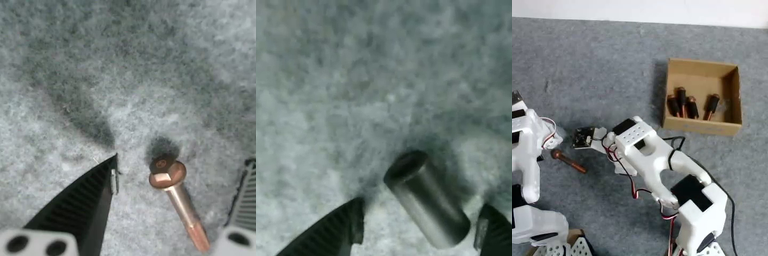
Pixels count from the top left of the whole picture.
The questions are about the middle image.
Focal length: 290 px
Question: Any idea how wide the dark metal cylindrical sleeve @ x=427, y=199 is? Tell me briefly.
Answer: That'd be about 1.8 cm.

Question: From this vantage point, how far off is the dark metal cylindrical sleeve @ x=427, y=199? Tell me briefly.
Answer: About 9.7 cm.

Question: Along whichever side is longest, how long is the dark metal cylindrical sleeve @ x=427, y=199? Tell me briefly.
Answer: Estimated 3.9 cm.

